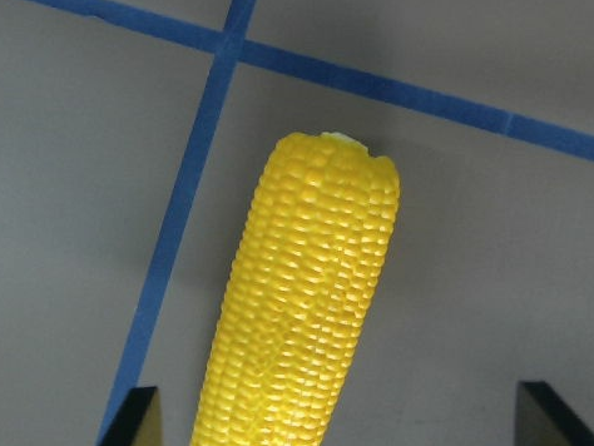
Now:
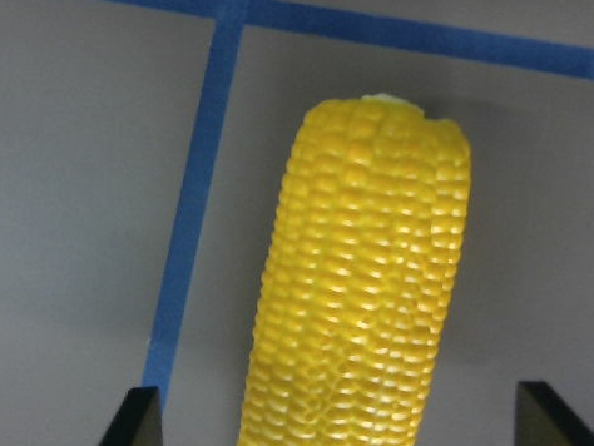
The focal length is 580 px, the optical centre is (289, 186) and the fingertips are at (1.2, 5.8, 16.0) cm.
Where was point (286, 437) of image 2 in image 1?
[239, 386]
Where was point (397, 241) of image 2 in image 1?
[335, 245]
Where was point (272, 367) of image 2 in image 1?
[233, 333]
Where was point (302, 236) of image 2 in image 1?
[265, 235]
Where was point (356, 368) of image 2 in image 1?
[296, 337]
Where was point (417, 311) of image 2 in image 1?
[346, 299]
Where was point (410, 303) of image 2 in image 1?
[340, 293]
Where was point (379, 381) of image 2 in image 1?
[312, 348]
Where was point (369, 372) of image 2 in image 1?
[305, 341]
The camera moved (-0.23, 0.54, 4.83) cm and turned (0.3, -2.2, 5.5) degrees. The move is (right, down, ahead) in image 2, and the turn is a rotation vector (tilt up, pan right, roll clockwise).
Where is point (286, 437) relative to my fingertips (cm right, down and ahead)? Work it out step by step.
Match in image 1: (239, 386)
Lens distortion: small
With the camera's turn undone = (239, 386) rotated by (-0.3, 2.2, -5.5) degrees = (281, 392)
Disparity in y = 392 - 437 = -45 px
Pixels from centre = 392 - 186 = 206 px
Depth = (focal length * move down - pixels from centre * move ahead) / disparity = (580 * 0.54 - 206 * 4.83) / (-45) = (313.2 - 994.98) / (-45) = -681.78 / (-45) = 15.2 cm
Right of the camera = (x - centre x) * depth / focal length = (286 - 289) * 15.2 / 580 = -0.1 cm
Down from the camera = (y - centre y) * depth / focal length = (437 - 186) * 15.2 / 580 = 6.6 cm
Offset = (right, down, depth) - fingertips = (-0.1, 6.6, 15.2) - (1.2, 5.8, 16.0) = (-1.3, 0.8, -0.8) cm
Between the fingers? yes
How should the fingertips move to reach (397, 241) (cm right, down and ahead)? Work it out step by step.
Match in image 1: (335, 245)
Lens distortion: small
With the camera's turn undone = (335, 245) rotated by (-0.3, 2.2, -5.5) degrees = (363, 243)
Disparity in x = 363 - 397 = -34 px
Pixels from centre = 363 - 289 = 74 px
Depth = (focal length * move right - pixels from centre * move ahead) / disparity = (580 * (-0.23) - 74 * 4.83) / (-34) = (-133.4 - 357.42) / (-34) = -490.82 / (-34) = 14.4 cm
Right of the camera = (x - centre x) * depth / focal length = (397 - 289) * 14.4 / 580 = 2.7 cm
Down from the camera = (y - centre y) * depth / focal length = (241 - 186) * 14.4 / 580 = 1.4 cm
Offset = (right, down, depth) - fingertips = (2.7, 1.4, 14.4) - (1.2, 5.8, 16.0) = (1.5, -4.4, -1.6) cm
Between the fingers? no
